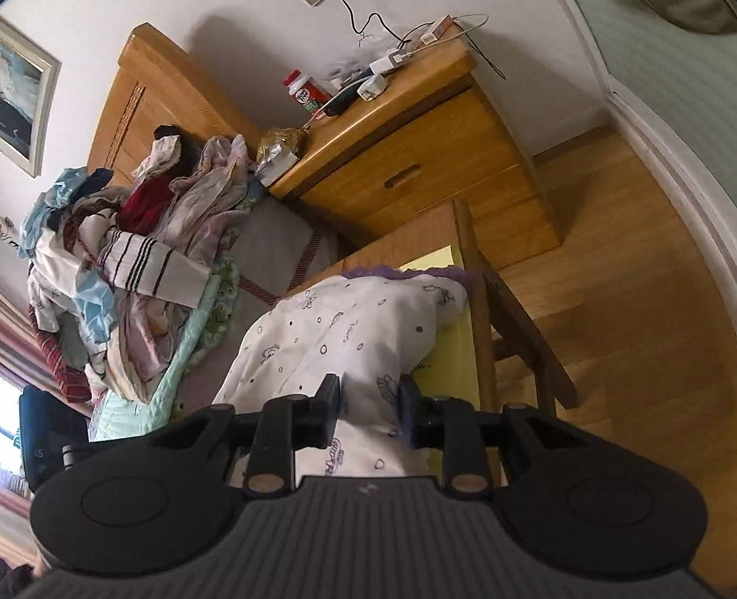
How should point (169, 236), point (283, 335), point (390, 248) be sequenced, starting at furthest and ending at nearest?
point (169, 236) → point (390, 248) → point (283, 335)

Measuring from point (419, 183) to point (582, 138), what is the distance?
596 millimetres

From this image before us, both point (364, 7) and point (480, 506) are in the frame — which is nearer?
point (480, 506)

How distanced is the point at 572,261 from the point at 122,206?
3.268ft

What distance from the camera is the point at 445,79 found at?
0.433 meters

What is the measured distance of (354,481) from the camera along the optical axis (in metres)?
0.062

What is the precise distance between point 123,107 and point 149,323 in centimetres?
74.3

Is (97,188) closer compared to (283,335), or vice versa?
(283,335)

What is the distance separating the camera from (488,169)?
57.0cm

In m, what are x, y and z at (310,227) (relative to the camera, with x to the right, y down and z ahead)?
(-0.129, -0.159, 0.755)

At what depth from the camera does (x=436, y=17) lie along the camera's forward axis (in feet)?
2.014

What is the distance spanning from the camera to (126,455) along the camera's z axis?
58 mm

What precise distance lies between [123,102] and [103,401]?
3.667ft

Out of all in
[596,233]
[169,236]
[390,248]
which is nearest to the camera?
[390,248]

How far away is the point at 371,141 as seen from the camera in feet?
1.844

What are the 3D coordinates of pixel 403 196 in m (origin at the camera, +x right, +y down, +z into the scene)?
(0.067, -0.201, 0.656)

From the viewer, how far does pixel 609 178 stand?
66.9 cm

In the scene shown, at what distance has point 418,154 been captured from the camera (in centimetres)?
57.0

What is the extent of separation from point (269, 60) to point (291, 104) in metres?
0.150

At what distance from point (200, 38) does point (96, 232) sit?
0.637m

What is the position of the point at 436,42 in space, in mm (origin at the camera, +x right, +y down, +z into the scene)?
(123, -466, 493)

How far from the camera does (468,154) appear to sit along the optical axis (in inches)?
21.82

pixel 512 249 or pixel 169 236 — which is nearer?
pixel 169 236
